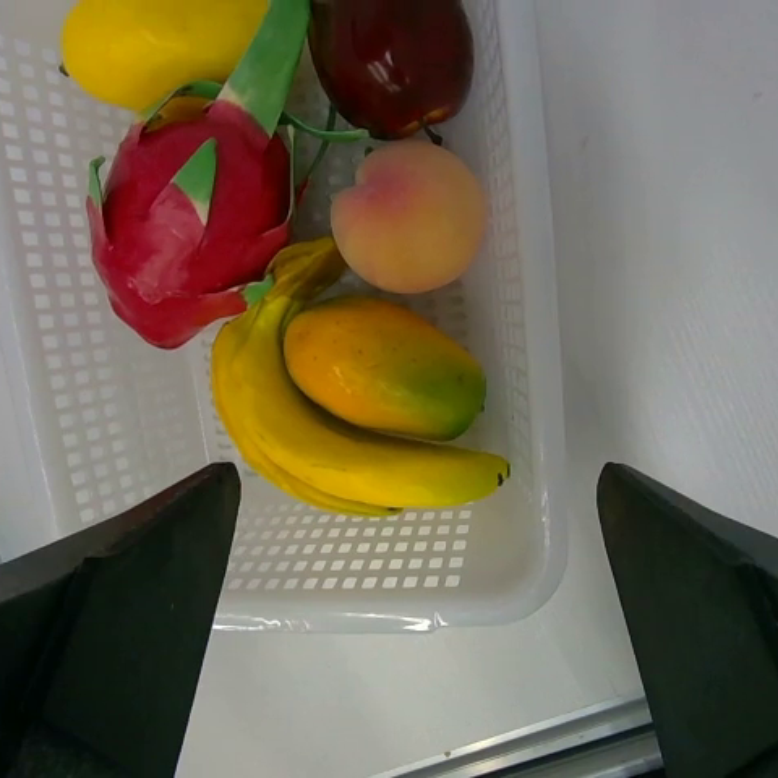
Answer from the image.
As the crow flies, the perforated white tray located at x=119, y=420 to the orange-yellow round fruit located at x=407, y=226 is 200 millimetres.
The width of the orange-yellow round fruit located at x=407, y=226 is 67 millimetres.
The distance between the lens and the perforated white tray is 356 millimetres.
